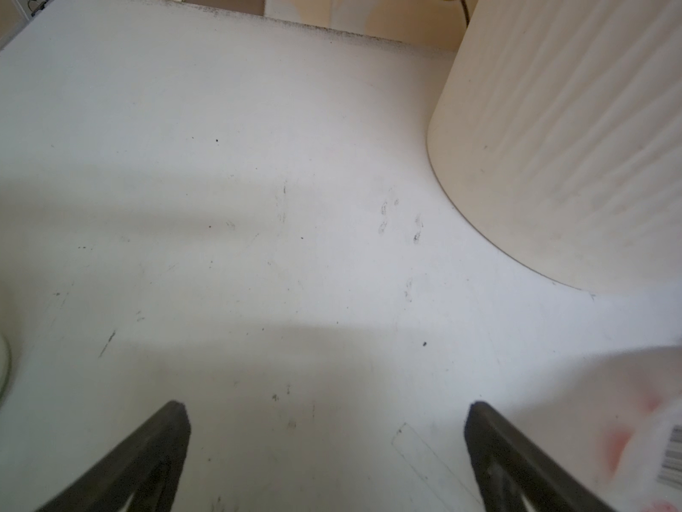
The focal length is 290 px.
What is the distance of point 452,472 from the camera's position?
5.24 inches

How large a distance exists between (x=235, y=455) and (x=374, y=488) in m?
0.061

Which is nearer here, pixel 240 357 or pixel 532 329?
pixel 240 357

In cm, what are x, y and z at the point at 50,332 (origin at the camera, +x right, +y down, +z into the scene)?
(-13.5, 3.3, 12.6)

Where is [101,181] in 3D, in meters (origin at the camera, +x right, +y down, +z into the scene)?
(-0.149, -0.043, 0.170)

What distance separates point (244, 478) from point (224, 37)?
0.340 meters

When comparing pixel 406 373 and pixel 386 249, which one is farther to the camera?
pixel 386 249

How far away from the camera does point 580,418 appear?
15.8 centimetres

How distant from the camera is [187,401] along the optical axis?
0.125m

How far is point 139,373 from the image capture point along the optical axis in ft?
0.413

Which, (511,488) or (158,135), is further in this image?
(158,135)

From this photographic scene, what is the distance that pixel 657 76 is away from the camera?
11.6cm

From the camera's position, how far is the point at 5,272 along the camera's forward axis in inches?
5.27

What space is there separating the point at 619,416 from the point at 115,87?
38.9cm

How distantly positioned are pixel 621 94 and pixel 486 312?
113 mm

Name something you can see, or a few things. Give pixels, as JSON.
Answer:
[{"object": "blurred red-striped bottle", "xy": [668, 438]}]

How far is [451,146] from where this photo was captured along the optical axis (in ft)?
0.689

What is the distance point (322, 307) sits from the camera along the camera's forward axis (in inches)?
6.27
